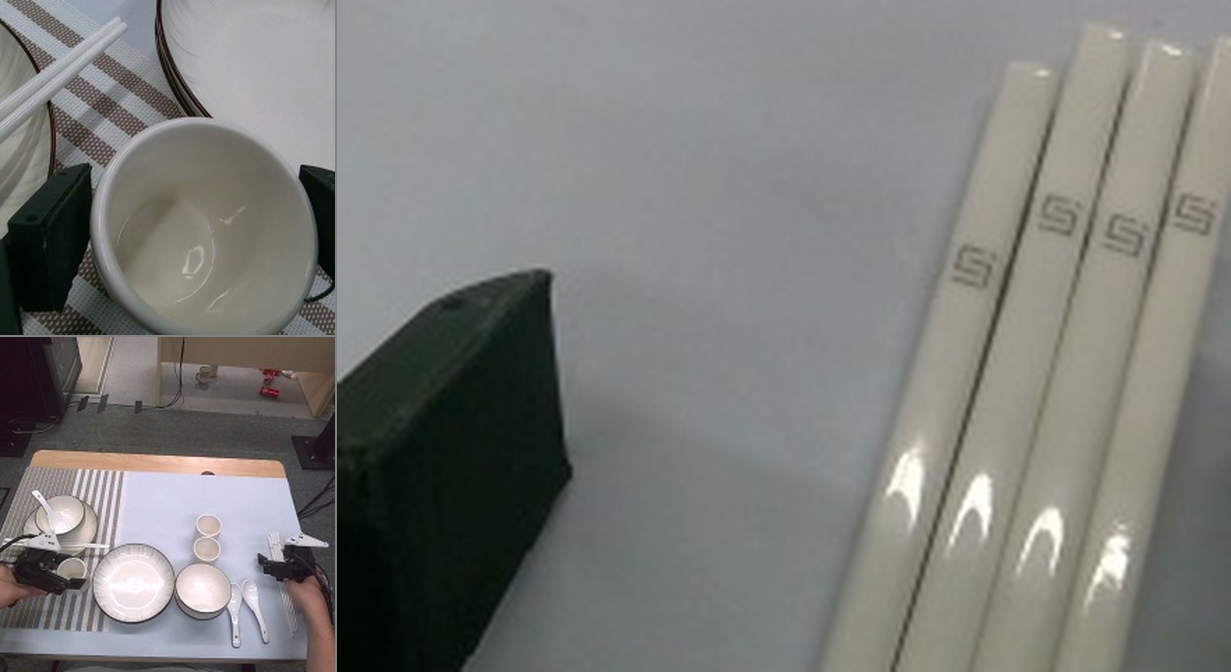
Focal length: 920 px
The camera sees the chopsticks near [1060, 417] at a depth of 9.7 cm.
The distance between the lens and pixel [1152, 409] is 9.7 cm.
How much farther pixel [724, 48] is than pixel [955, 568] from the camera: 3.5 cm.
